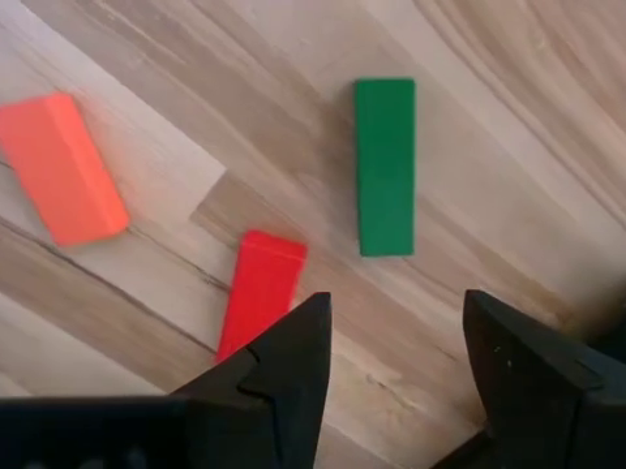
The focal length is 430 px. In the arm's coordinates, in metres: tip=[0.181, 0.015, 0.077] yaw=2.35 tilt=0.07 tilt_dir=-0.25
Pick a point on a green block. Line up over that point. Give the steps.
Green block: pixel (385, 95)
Going straight down, the gripper lands at: (398, 206)
Offset right in the image ≈ -0.007 m
Offset up in the image ≈ 0.046 m
Image right, in the arm's axes = (cos(yaw), sin(yaw)) = (cos(2.35), sin(2.35)) = (-0.703, 0.711)
Image up, in the arm's axes = (-sin(yaw), cos(yaw)) = (-0.711, -0.703)
Move = offset right × image right + offset up × image up = -0.007 × (-0.703, 0.711) + 0.046 × (-0.711, -0.703) = (-0.028, -0.037) m
Goal = tip + move = (0.181, 0.015) + (-0.028, -0.037) = (0.153, -0.022) m
Distance to move = √((-0.028)² + (-0.037)²) = 0.046 m
Lined up already (within 0.02 m)? 0.046 ≥ 0.02, so no
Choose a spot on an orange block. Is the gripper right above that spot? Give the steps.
Orange block: pixel (37, 125)
Going straight down, the gripper lands at: (398, 206)
Offset right in the image ≈ -0.144 m
Offset up in the image ≈ 0.034 m
Image right, in the arm's axes = (cos(yaw), sin(yaw)) = (cos(2.35), sin(2.35)) = (-0.703, 0.711)
Image up, in the arm's axes = (-sin(yaw), cos(yaw)) = (-0.711, -0.703)
Move = offset right × image right + offset up × image up = -0.144 × (-0.703, 0.711) + 0.034 × (-0.711, -0.703) = (0.077, -0.126) m
Goal = tip + move = (0.181, 0.015) + (0.077, -0.126) = (0.258, -0.111) m
Distance to move = √(0.077² + (-0.126)²) = 0.148 m
Lined up (within 0.02 m)? 0.148 ≥ 0.02, so no
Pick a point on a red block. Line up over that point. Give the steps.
Red block: pixel (271, 255)
Going straight down, the gripper lands at: (398, 206)
Offset right in the image ≈ -0.056 m
Offset up in the image ≈ -0.022 m
Image right, in the arm's axes = (cos(yaw), sin(yaw)) = (cos(2.35), sin(2.35)) = (-0.703, 0.711)
Image up, in the arm's axes = (-sin(yaw), cos(yaw)) = (-0.711, -0.703)
Move = offset right × image right + offset up × image up = -0.056 × (-0.703, 0.711) + (-0.022) × (-0.711, -0.703) = (0.055, -0.024) m
Goal = tip + move = (0.181, 0.015) + (0.055, -0.024) = (0.236, -0.009) m
Distance to move = √(0.055² + (-0.024)²) = 0.060 m
Lined up already (within 0.02 m)? 0.060 ≥ 0.02, so no
